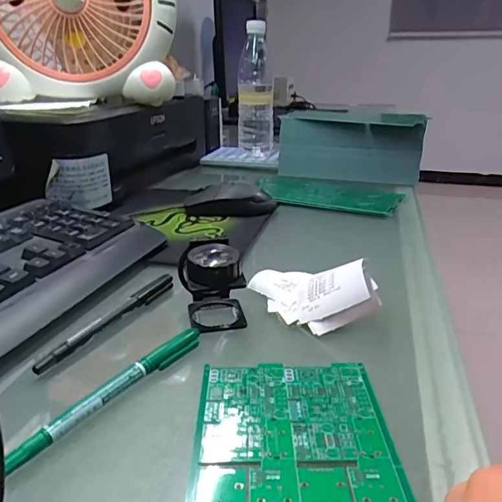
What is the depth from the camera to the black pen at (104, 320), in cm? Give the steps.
Opposite edges: (32, 371), (172, 277)
Physical size parallel to the image plane ≈ 12.5 cm
Size in the image = √((172 − 32)² + (371 − 277)²) = 169 px
Focal length ≈ 460 px
Distance from the camera = focal length × physical size / size in the image = 460 × 12.5 / 169 = 34.0 cm
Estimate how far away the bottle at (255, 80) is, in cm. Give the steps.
Opposite edges: (255, 19), (255, 156)
Physical size parallel to the image plane ≈ 24.3 cm
Size in the image = 156 − 19 = 137 px
Distance from the camera = focal length × physical size / size in the image = 460 × 24.3 / 137 = 81.6 cm
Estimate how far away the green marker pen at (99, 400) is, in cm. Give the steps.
Opposite edges: (4, 464), (199, 332)
Physical size parallel to the image plane ≈ 13.7 cm
Size in the image = √((199 − 4)² + (464 − 332)²) = 235 px
Distance from the camera = focal length × physical size / size in the image = 460 × 13.7 / 235 = 26.8 cm
